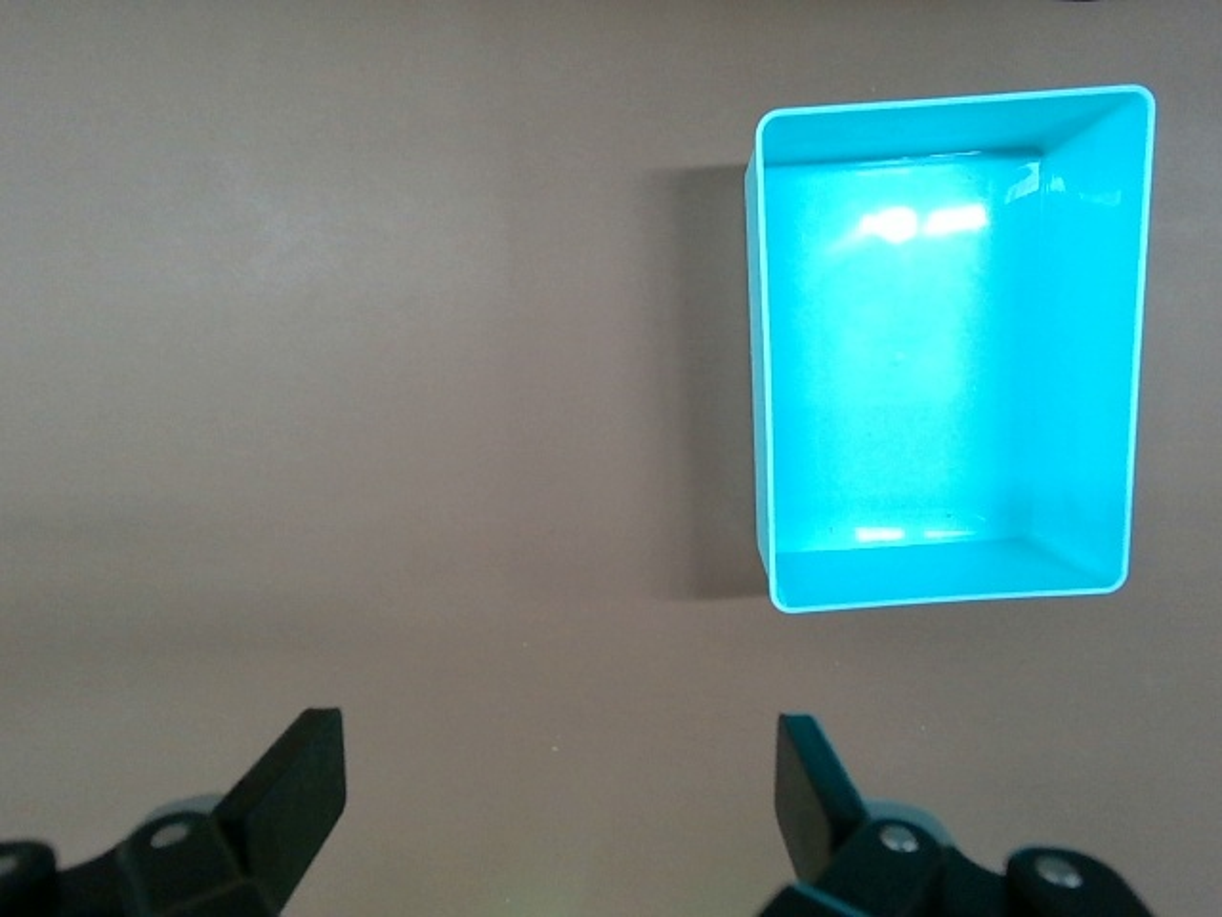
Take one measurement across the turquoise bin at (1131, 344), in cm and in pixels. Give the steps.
True size ≈ 32.7 cm
Edge pixels: (948, 99), (965, 600)
Size in the image = √((965 − 948)² + (600 − 99)²) = 501 px
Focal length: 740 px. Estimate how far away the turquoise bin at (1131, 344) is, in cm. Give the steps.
Depth = focal length × true size ÷ size in the image = 740 × 32.7 ÷ 501 = 48.3 cm
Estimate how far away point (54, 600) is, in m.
0.609
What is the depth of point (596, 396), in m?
0.578
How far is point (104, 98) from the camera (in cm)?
54.0
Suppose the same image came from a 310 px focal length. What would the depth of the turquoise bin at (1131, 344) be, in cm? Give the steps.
Depth = focal length × true size ÷ size in the image = 310 × 32.7 ÷ 501 = 20.2 cm
